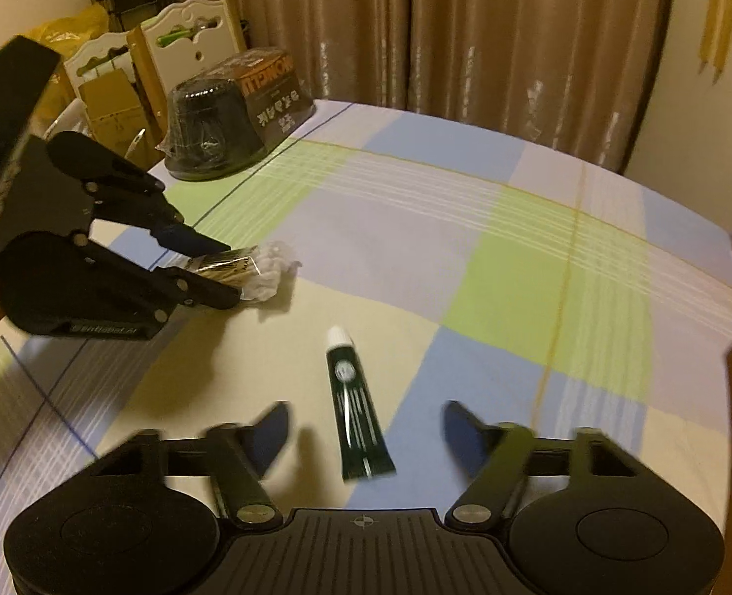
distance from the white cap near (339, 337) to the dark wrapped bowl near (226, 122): 239 millimeters.
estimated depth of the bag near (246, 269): 209 millimeters.
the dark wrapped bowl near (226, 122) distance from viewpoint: 298 millimeters.
